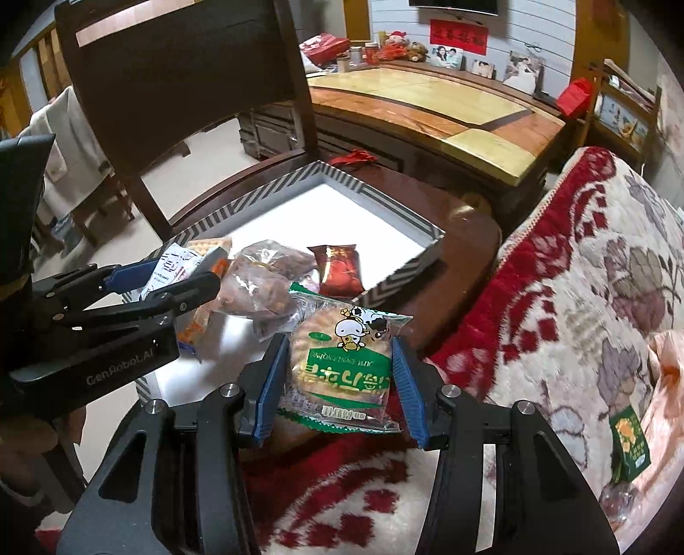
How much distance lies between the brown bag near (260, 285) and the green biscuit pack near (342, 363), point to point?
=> Roughly 12.0cm.
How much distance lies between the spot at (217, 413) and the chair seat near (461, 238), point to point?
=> Roughly 30.0cm.
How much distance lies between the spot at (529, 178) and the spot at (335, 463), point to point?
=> Roughly 58.3cm.
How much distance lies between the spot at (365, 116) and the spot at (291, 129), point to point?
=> Roughly 46.1cm.
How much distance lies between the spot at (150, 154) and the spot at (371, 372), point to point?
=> Roughly 40.5cm.
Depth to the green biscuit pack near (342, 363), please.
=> Roughly 11.0cm.
